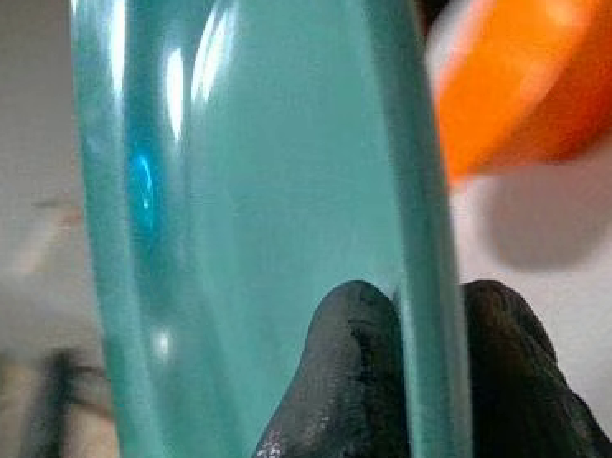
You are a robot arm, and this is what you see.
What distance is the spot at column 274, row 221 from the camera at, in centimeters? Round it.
14 centimeters.
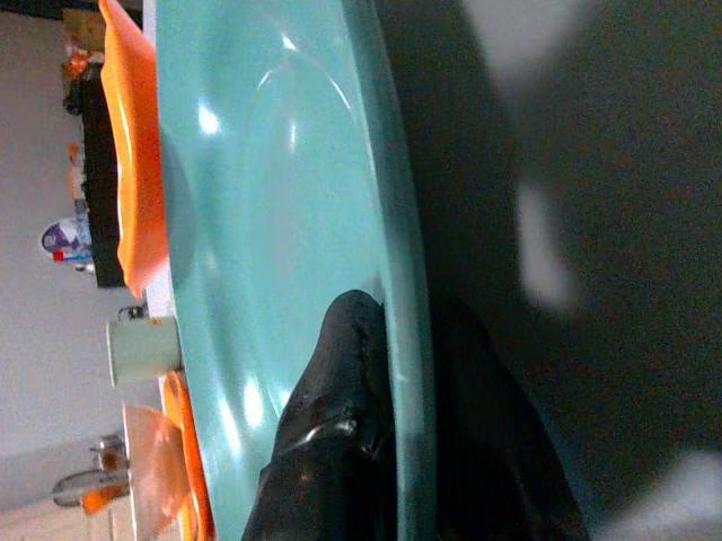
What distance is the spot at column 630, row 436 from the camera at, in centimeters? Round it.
8 centimeters.
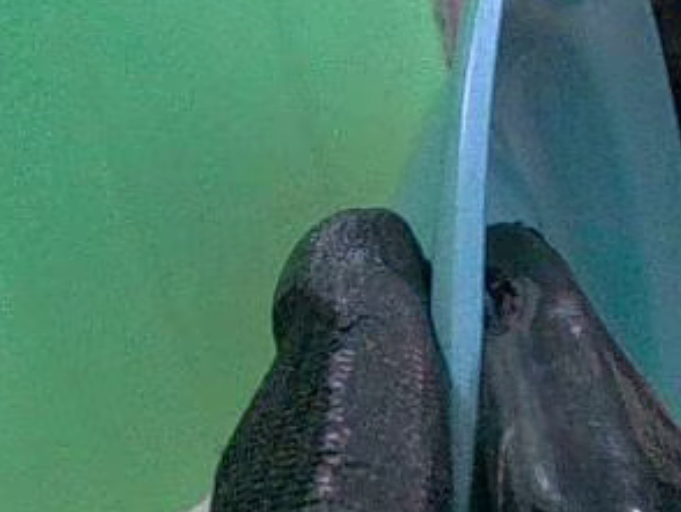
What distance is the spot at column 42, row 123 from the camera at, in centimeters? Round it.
34 centimeters.
